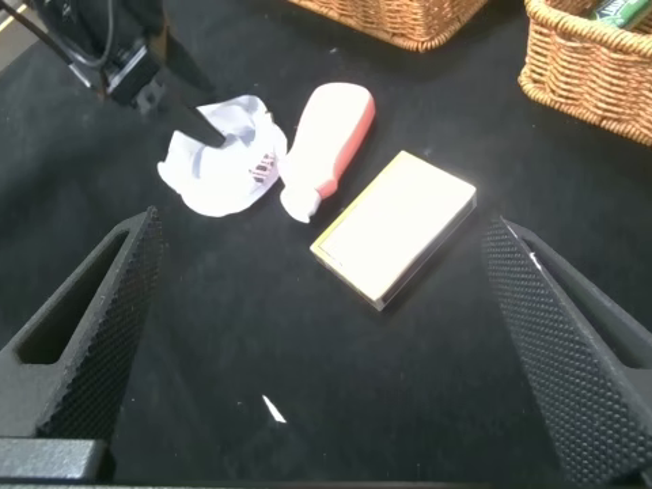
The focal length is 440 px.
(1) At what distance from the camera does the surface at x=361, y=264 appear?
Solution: 0.282m
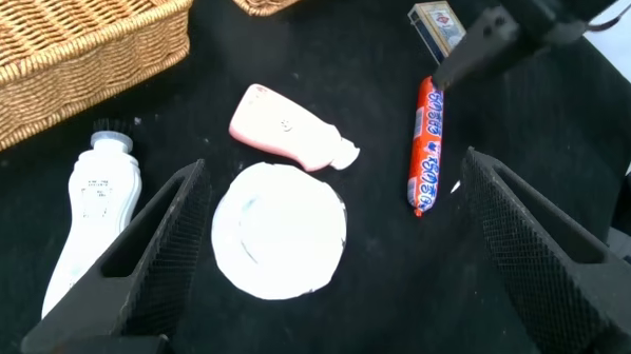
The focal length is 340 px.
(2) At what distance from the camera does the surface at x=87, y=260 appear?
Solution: 0.197m
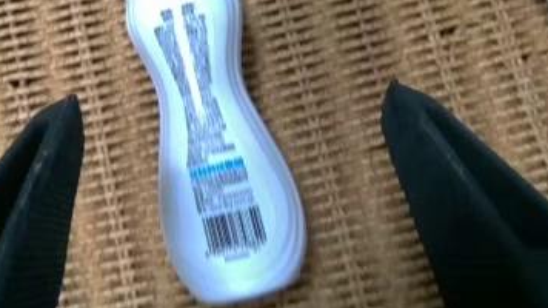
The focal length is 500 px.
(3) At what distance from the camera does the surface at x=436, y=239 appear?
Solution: 0.107m
